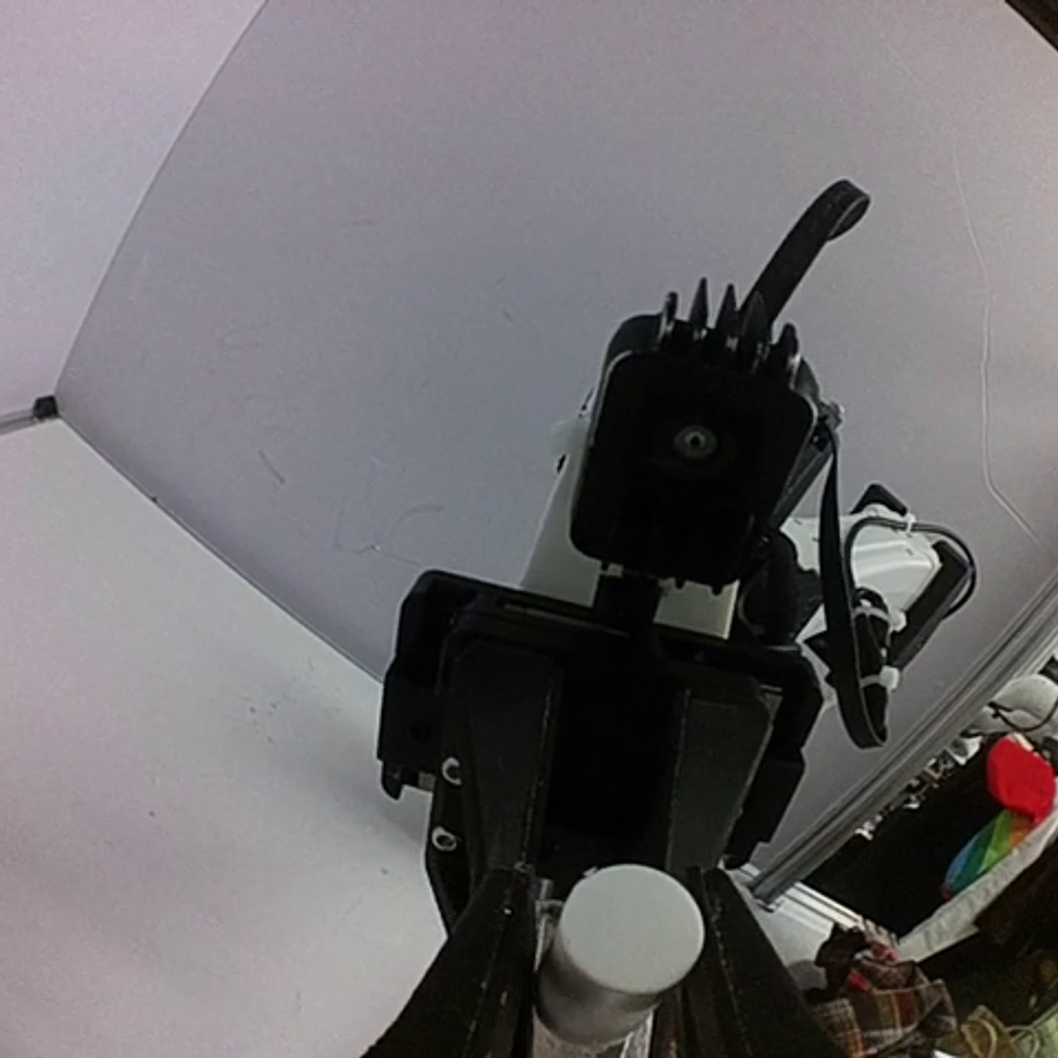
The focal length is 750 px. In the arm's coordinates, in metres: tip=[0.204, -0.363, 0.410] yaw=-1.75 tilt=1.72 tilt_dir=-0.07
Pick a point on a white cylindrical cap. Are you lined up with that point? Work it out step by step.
White cylindrical cap: pixel (629, 931)
Going straight down, the gripper lands: below the image
Error right in the image ≈ -0.006 m
Error up in the image ≈ -0.018 m (measured parallel to the ground, though from here the point appears above the landing spot)
Image right, in the arm's axes = (cos(yaw), sin(yaw)) = (cos(-1.75), sin(-1.75)) = (-0.178, -0.984)
Image up, in the arm's axes = (-sin(yaw), cos(yaw)) = (0.984, -0.178)
Move = error right × image right + error up × image up = -0.006 × (-0.178, -0.984) + (-0.018) × (0.984, -0.178) = (-0.017, 0.009) m
New position = tip + move = (0.204, -0.363) + (-0.017, 0.009) = (0.187, -0.354) m
Length of the move = √((-0.017)² + 0.009²) = 0.019 m
Lined up (within 0.02 m)? 0.019 < 0.02, so yes
